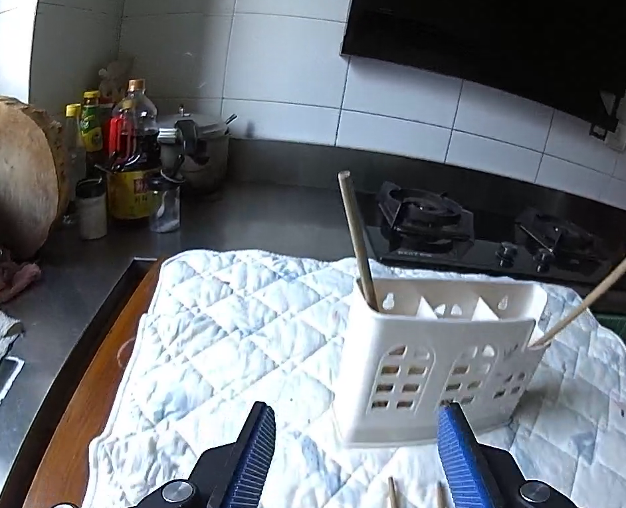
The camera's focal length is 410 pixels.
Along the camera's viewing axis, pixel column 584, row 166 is 115 centimeters out.
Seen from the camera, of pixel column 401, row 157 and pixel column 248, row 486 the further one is pixel column 401, row 157.
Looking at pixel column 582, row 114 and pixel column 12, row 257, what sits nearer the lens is pixel column 12, row 257.
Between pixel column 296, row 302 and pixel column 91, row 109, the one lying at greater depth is pixel column 91, row 109.
